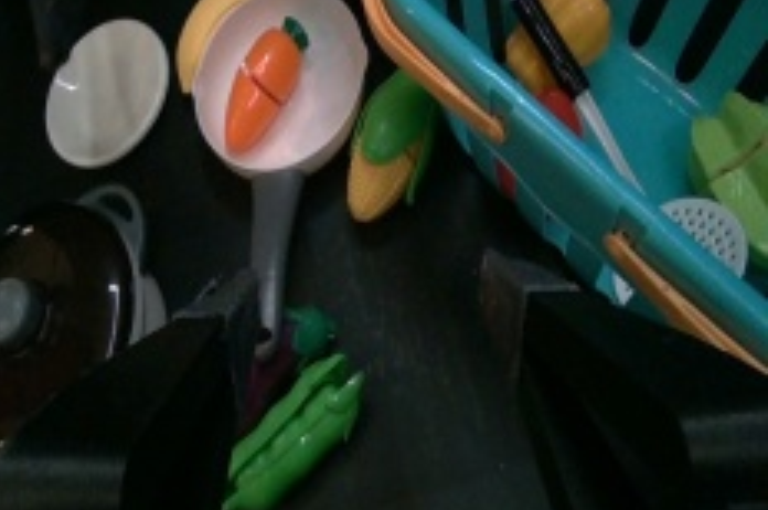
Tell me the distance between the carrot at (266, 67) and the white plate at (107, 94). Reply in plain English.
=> Between the carrot and the white plate, the distance is 5.7 in.
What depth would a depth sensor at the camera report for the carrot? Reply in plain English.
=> The carrot appears at a camera distance of 13.9 in.
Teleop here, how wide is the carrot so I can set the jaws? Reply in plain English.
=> For the carrot, the width is 1.3 in.
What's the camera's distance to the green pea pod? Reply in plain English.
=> The green pea pod lies at roughly 11.1 in from the camera.
